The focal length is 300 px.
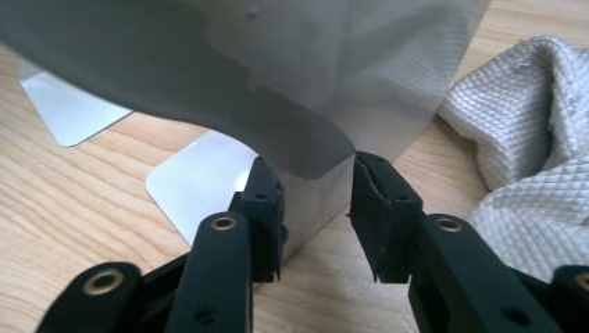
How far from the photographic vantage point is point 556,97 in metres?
0.117

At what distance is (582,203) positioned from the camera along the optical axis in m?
0.106

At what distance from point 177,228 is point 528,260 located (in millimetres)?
144

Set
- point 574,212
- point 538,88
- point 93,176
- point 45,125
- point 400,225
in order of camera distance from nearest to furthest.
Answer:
point 400,225 < point 574,212 < point 538,88 < point 93,176 < point 45,125

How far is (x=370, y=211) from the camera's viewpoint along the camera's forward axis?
0.282 ft

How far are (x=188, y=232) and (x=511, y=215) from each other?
0.136m

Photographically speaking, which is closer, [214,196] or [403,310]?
[403,310]

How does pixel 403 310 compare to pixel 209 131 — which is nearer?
pixel 403 310

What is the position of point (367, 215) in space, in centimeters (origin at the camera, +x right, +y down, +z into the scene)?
(2.2, 1.5, 8.9)

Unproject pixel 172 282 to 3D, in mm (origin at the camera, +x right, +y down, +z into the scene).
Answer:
(-25, 24, 63)

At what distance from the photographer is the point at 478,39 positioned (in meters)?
0.215

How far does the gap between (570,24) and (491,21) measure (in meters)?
0.054

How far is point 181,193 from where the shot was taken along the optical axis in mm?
154

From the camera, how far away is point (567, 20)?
0.731ft

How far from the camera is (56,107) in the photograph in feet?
0.638

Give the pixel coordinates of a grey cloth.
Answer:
(528, 139)

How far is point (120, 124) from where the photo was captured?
0.184 metres

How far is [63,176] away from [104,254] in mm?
58
